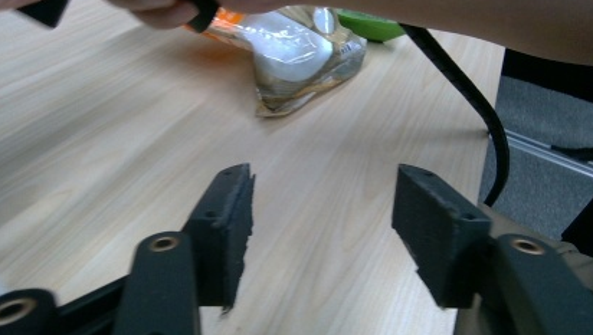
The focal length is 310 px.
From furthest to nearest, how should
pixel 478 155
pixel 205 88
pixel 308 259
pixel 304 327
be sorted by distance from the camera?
pixel 205 88, pixel 478 155, pixel 308 259, pixel 304 327

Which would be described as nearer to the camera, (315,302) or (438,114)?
(315,302)

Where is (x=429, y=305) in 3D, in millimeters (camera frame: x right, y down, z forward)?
(74, 77, 172)

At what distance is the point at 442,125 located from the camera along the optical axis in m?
0.27

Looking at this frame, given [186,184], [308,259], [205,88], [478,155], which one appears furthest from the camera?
[205,88]

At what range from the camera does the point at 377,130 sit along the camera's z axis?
259 millimetres

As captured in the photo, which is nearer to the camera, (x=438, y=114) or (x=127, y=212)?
(x=127, y=212)

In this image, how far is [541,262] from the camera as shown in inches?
2.41

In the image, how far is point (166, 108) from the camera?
0.835ft

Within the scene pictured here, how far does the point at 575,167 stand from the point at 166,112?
1437 mm

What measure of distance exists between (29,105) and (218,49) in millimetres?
165

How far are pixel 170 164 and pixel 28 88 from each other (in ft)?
0.50

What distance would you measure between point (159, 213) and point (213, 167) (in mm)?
48

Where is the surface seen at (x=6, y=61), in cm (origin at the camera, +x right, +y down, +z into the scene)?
(-25.8, -9.5, 27.7)

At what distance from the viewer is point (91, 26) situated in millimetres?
324

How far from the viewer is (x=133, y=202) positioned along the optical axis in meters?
0.20

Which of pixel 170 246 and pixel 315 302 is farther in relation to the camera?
pixel 315 302

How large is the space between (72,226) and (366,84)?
25.8cm

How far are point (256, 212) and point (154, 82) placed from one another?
0.16 m

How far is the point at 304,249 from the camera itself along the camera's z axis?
18.7cm

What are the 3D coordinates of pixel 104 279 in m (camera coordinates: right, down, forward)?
(-0.103, 0.060, 0.166)

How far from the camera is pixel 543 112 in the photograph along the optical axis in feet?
4.37

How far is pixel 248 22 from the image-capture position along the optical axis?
274 millimetres
